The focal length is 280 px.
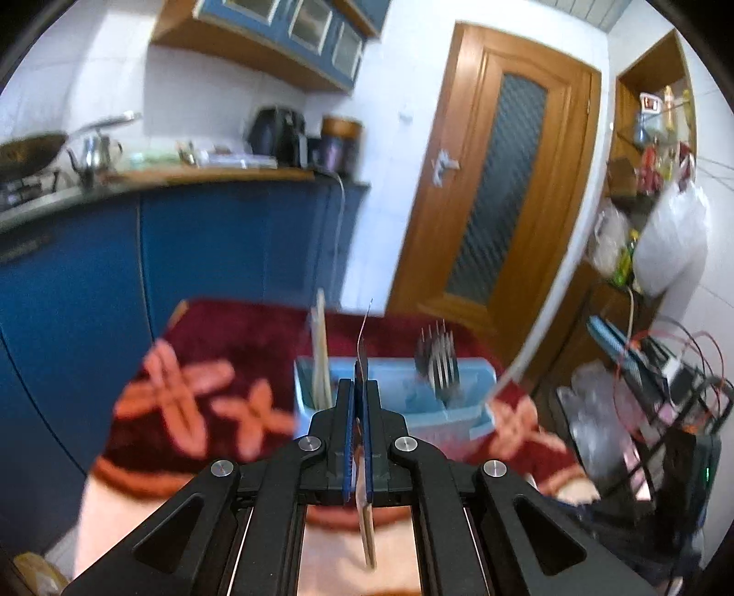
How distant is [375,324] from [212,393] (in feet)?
0.99

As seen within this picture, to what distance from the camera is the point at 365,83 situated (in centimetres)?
121.2

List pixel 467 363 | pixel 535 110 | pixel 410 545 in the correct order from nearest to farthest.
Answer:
pixel 410 545
pixel 467 363
pixel 535 110

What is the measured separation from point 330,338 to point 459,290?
119.0cm

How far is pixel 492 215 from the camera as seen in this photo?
4.100ft

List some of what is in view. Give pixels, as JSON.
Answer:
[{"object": "metal spoon", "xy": [366, 527]}, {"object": "blue utensil box", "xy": [459, 404]}]

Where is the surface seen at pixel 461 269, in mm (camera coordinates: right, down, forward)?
(529, -233, 1411)

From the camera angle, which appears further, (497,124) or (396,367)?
(497,124)

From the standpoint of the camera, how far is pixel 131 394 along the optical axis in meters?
0.23

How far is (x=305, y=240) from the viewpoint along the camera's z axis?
3.723ft

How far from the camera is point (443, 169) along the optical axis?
1.21 m

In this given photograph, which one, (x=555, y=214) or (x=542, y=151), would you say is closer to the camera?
(x=542, y=151)

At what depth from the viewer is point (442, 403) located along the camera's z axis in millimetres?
243

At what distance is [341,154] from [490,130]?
2.475ft

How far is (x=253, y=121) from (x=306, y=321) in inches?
40.67

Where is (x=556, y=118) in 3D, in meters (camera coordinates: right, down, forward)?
(0.988, -0.984, 0.912)

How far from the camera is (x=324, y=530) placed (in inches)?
7.26

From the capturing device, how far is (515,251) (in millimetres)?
1281
